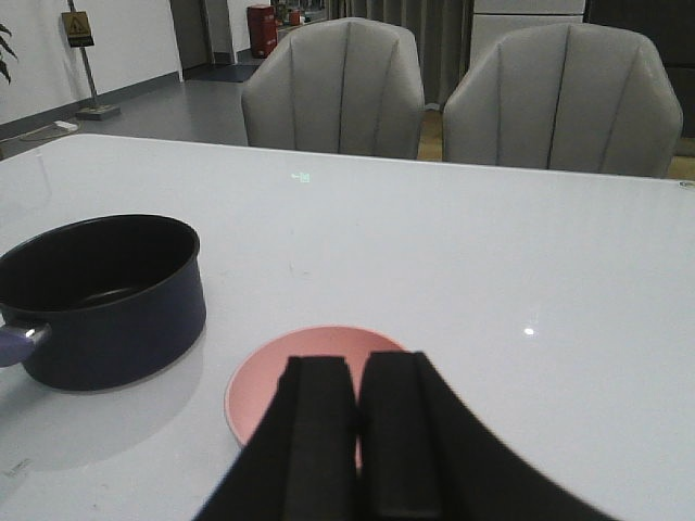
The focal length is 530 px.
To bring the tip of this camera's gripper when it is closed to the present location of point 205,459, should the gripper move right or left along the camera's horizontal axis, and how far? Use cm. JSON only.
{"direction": "left", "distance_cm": 10.1}

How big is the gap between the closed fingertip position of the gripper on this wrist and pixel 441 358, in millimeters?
365

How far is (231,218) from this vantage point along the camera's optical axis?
73.3 centimetres

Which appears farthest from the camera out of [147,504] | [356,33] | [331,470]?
[356,33]

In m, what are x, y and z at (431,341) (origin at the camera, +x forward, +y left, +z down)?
(0.487, -0.079, 0.085)

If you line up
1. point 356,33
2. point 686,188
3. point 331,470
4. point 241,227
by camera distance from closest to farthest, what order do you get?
1. point 331,470
2. point 241,227
3. point 686,188
4. point 356,33

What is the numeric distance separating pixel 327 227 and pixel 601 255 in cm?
32.8

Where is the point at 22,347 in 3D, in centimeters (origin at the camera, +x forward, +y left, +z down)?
(37.2, 22.2, 6.9)

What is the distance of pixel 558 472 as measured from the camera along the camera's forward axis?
0.362 meters

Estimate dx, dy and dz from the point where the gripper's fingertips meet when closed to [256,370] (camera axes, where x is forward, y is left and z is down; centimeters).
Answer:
(26.5, 6.6, 5.6)

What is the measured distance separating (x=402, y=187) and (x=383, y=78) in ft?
1.956

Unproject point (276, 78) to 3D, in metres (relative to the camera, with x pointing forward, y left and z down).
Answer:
(1.372, 0.174, -0.433)

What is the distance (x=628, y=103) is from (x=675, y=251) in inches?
24.18

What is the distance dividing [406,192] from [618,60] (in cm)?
66.5

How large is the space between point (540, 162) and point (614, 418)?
0.945 m

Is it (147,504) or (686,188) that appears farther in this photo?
(686,188)

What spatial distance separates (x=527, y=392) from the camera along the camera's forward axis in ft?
1.406

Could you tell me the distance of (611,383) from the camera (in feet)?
1.425

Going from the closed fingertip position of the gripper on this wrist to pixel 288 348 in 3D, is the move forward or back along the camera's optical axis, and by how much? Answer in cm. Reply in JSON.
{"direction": "forward", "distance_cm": 28.5}

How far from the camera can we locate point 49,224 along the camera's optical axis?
29.13 inches

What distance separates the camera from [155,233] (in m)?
0.545

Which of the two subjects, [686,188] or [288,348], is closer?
[288,348]

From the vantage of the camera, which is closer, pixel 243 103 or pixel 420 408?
pixel 420 408

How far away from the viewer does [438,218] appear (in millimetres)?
712

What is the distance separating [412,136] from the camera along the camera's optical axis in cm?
126.0

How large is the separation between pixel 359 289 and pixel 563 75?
0.895m

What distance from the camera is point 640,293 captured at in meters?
0.545
